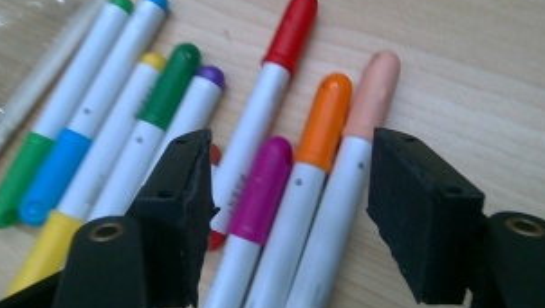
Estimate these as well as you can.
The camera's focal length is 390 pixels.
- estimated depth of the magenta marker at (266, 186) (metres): 0.172
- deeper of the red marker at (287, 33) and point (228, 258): red marker at (287, 33)
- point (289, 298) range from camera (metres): 0.161
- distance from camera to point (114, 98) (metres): 0.196
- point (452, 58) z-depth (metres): 0.194
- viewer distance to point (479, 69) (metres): 0.191
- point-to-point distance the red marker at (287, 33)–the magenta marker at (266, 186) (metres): 0.077
